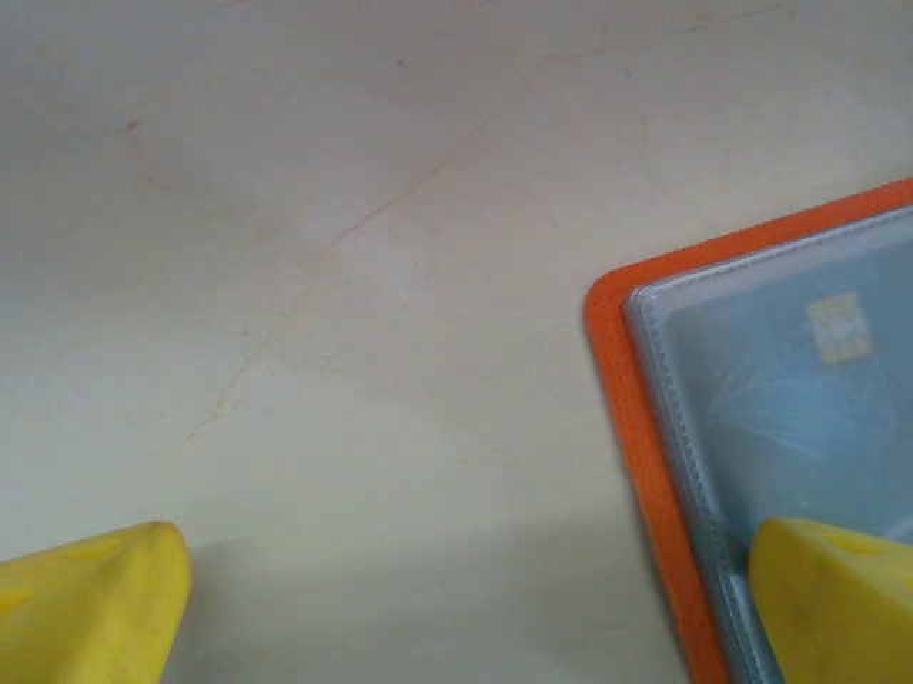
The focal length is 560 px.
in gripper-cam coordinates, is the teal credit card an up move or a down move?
up
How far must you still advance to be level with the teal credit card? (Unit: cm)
1.8
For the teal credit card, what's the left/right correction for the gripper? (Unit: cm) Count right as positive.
5.4
